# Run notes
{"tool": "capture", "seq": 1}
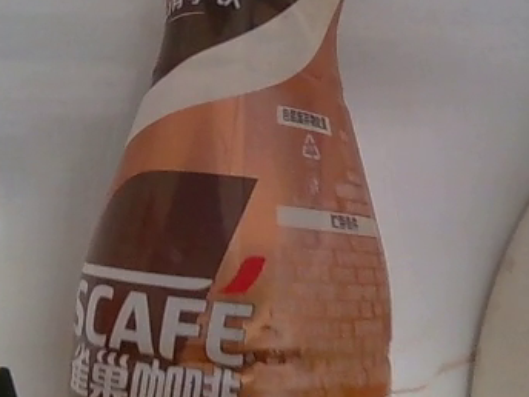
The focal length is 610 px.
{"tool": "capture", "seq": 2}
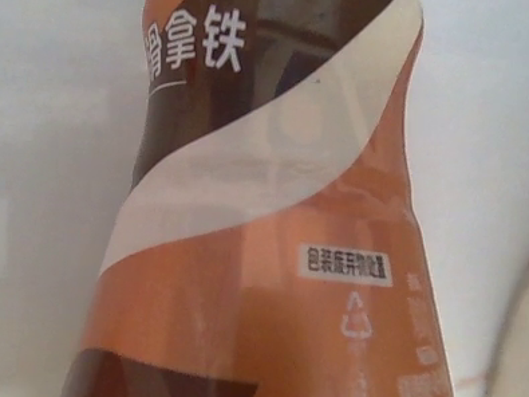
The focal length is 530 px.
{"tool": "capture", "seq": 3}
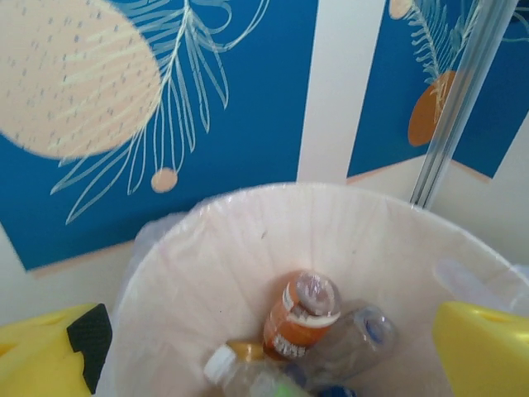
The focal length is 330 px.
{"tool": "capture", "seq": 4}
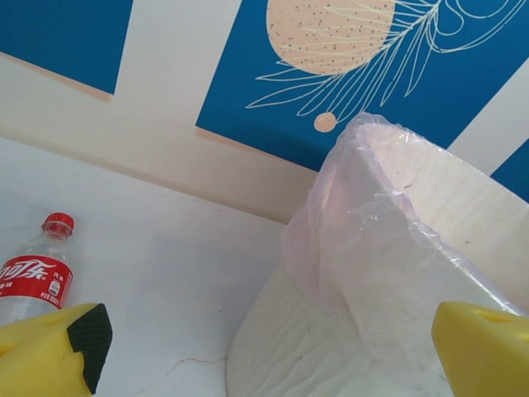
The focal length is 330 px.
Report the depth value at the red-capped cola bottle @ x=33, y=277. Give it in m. 0.295 m
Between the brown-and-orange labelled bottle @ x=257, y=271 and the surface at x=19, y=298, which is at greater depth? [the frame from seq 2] the surface at x=19, y=298
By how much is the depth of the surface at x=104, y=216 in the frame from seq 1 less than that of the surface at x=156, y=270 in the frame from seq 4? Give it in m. 0.323 m
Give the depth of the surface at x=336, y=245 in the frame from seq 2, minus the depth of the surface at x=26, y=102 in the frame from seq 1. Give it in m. -0.067 m
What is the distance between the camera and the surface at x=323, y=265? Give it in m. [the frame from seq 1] 0.095 m
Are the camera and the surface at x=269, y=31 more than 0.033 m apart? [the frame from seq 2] yep
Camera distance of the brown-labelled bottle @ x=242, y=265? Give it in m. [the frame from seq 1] 0.092 m
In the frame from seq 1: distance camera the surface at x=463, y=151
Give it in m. 0.162 m
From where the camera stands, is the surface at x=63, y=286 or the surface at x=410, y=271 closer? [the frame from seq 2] the surface at x=410, y=271
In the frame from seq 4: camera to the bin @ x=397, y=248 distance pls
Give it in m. 0.171 m
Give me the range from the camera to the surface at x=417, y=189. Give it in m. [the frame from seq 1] 0.158 m
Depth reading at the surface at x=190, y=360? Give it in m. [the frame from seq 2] 0.055 m
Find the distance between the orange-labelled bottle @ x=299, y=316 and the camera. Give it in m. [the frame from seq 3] 0.309 m
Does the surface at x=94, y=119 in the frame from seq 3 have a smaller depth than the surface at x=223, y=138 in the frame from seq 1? nope
